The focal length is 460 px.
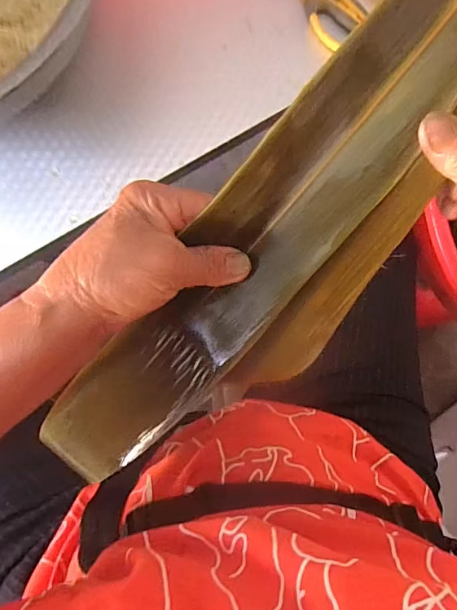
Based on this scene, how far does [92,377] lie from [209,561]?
0.153 meters

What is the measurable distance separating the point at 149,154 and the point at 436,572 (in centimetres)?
39.8

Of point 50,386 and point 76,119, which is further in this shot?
point 76,119

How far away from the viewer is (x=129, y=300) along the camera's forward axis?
24.5 cm

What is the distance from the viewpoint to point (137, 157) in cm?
44.9

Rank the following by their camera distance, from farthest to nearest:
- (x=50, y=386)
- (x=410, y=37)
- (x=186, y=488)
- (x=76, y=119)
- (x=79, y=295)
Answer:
(x=76, y=119) → (x=186, y=488) → (x=50, y=386) → (x=79, y=295) → (x=410, y=37)

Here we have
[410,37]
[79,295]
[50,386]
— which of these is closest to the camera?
[410,37]

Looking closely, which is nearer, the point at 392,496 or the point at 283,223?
the point at 283,223

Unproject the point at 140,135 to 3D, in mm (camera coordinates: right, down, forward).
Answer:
(-80, -160, 450)

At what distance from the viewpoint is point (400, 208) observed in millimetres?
238

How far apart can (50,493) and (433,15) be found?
465 millimetres

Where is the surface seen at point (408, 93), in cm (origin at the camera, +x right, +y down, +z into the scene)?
(8.7, -10.3, 21.4)

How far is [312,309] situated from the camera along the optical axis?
0.270 meters

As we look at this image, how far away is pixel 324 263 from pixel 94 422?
0.206m

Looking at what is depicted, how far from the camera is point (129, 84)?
0.455 meters

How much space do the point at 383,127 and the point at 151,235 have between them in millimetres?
131

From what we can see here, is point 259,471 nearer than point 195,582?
No

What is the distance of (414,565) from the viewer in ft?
0.696

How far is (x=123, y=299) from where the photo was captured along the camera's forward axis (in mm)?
244

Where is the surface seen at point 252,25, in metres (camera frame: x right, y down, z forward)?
(0.025, -0.277, 0.459)

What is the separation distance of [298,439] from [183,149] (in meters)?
0.285

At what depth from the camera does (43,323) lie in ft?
0.795

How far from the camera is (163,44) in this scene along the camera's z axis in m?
0.458
